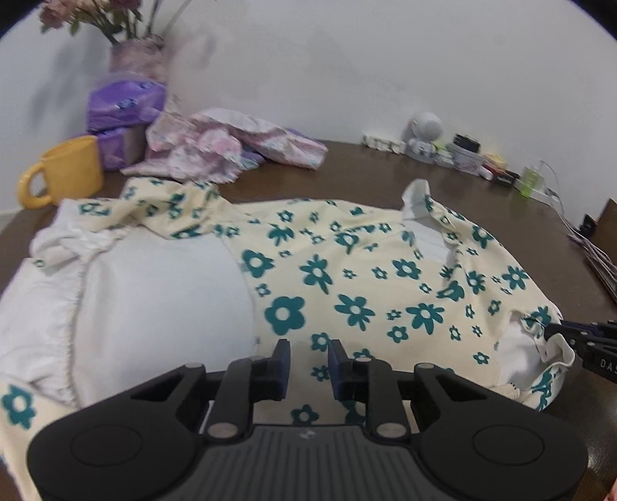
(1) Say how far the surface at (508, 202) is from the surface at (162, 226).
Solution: 716 mm.
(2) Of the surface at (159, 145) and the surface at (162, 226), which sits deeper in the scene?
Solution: The surface at (159, 145).
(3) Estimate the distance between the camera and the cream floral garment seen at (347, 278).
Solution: 242 mm.
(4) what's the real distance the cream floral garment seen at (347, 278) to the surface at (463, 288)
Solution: 108 mm.
